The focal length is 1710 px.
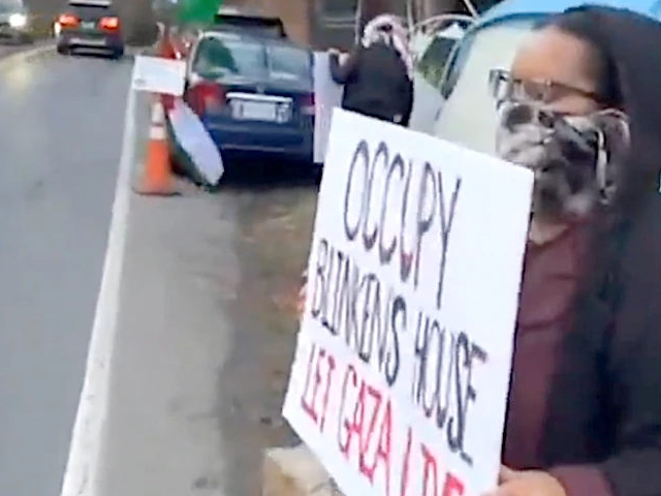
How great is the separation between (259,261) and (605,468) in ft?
32.7

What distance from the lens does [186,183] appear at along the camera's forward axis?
643 inches

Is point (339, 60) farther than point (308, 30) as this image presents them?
No

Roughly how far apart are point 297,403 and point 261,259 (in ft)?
28.8

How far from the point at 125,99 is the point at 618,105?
84.2 ft

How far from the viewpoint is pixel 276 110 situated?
16.6 meters

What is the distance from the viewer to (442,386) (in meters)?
2.81

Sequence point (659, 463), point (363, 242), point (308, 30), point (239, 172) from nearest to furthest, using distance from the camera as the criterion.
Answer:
point (659, 463)
point (363, 242)
point (239, 172)
point (308, 30)

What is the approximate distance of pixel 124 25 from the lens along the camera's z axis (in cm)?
5921

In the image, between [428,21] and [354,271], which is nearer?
[354,271]

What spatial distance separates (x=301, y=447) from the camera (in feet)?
18.9

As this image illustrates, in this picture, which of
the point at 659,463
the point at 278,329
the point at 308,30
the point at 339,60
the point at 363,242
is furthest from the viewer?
the point at 308,30

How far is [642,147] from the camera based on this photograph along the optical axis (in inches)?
97.9

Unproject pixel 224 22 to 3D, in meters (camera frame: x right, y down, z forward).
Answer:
(-1.41, -3.00, 22.73)

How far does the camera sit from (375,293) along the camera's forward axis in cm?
320

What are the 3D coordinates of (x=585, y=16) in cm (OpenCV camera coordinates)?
(38, -35, 258)

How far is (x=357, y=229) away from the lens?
3.32 m

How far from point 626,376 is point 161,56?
64.5ft

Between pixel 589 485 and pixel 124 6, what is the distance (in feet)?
194

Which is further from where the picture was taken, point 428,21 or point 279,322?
point 428,21

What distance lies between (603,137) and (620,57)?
0.12 meters

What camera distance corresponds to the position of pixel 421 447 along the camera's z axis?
9.57ft

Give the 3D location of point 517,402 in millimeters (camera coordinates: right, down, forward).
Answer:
(283, 233, 2582)
